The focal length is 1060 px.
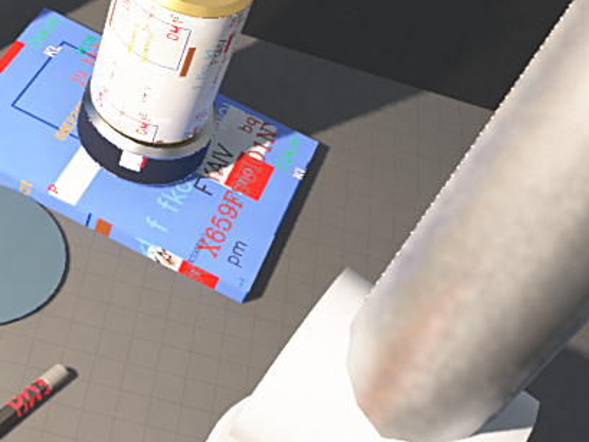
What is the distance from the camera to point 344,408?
0.435 metres

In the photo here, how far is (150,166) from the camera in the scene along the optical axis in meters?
0.634

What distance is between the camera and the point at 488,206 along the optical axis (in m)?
0.362

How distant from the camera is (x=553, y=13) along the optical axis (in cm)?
252.3

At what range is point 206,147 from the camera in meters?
0.655

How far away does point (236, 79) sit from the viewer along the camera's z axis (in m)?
0.756

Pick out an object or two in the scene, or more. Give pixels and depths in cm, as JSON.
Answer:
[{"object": "can", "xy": [170, 32], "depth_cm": 55.7}]

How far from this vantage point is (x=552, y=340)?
0.387 metres
